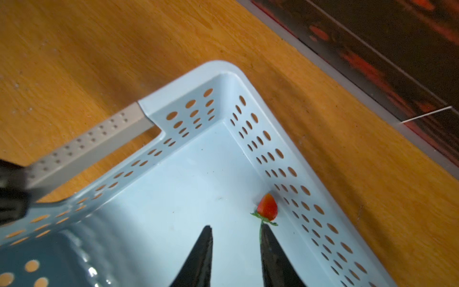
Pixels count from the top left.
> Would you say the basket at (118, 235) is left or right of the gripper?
left
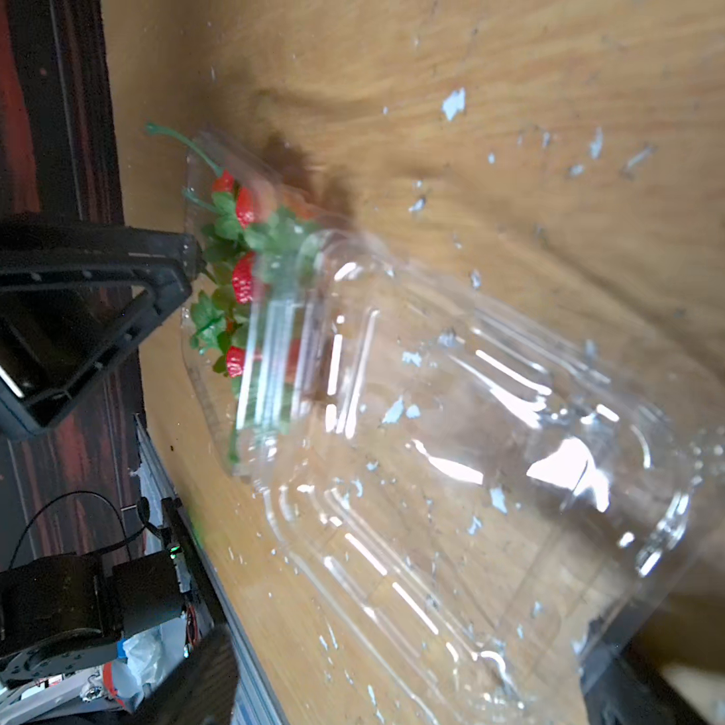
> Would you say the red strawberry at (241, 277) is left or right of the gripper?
left
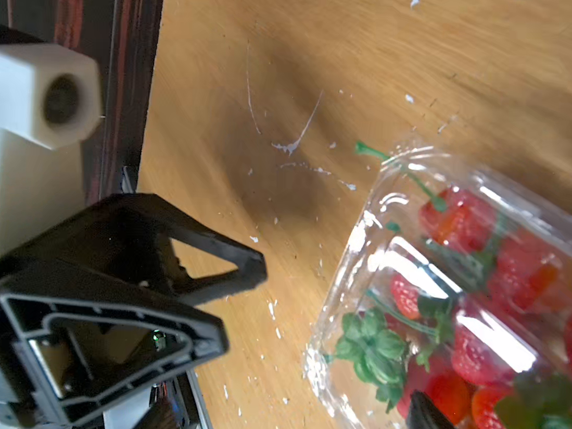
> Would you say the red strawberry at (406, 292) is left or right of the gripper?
right
